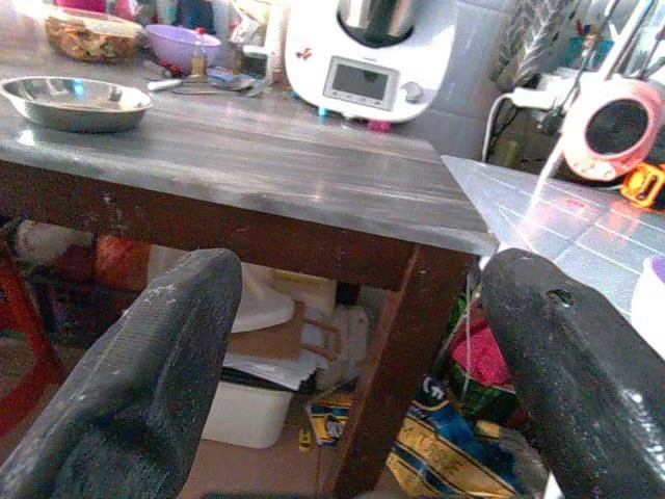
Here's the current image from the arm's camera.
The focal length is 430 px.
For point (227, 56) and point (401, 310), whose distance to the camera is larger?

Point (227, 56).

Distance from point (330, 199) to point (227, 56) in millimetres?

655 millimetres.

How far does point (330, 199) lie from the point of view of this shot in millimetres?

414 millimetres.

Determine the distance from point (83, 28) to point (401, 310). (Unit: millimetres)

696 millimetres.

